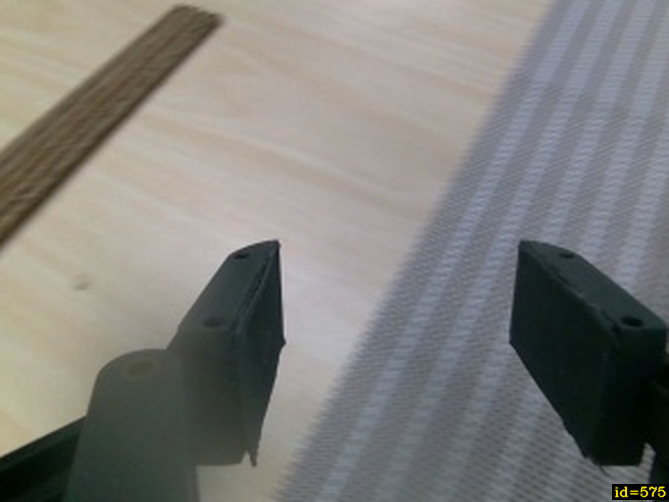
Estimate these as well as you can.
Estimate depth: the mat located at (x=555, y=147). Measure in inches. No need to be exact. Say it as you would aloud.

Seven inches.

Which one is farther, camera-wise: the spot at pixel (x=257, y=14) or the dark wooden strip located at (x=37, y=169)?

The spot at pixel (x=257, y=14).

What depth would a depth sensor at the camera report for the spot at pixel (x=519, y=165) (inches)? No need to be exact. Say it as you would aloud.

Seven inches.

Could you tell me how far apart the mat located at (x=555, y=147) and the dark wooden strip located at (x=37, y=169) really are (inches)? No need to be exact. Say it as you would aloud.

Eight inches.

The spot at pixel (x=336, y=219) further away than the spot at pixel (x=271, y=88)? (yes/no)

No.

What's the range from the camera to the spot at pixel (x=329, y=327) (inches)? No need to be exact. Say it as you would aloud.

Six inches.

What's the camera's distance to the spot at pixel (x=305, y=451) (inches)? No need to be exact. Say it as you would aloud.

Five inches.

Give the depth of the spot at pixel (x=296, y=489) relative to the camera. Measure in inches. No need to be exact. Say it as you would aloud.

Five inches.

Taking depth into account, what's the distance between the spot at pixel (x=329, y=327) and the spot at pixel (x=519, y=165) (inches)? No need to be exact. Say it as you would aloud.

Four inches.

